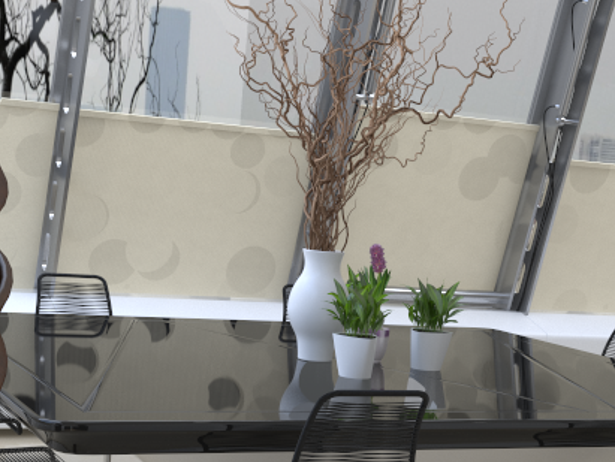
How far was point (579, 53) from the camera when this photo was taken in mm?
7940

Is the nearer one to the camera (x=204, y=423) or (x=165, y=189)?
(x=204, y=423)

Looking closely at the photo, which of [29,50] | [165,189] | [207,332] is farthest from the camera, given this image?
[165,189]

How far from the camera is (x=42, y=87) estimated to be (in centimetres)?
708

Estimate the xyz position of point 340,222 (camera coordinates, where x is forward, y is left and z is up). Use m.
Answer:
(7.98, -0.20, 0.05)

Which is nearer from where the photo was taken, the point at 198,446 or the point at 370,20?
the point at 198,446

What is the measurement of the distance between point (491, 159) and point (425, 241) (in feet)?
2.13

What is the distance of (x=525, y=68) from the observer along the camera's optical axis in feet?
26.8

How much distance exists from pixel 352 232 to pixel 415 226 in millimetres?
426

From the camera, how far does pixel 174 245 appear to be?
25.0 feet

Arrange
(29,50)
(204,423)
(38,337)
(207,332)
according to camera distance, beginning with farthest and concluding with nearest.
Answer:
1. (29,50)
2. (207,332)
3. (38,337)
4. (204,423)

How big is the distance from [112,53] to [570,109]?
9.34 feet

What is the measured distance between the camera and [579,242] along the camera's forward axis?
28.7 ft

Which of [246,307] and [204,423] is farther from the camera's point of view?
[246,307]

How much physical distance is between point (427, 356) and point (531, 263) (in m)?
3.40

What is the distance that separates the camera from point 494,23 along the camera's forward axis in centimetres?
798

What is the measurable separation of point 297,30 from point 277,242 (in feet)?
4.10

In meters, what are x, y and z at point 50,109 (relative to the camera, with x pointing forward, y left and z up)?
(7.05, 1.35, 0.63)

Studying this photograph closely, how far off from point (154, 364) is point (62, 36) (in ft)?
9.14

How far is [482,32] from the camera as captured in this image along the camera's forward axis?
7.97 m

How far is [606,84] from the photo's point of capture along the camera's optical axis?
8451mm

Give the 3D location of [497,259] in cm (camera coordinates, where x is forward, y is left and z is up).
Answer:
(854, -123, -18)

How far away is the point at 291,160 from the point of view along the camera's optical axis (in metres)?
7.71
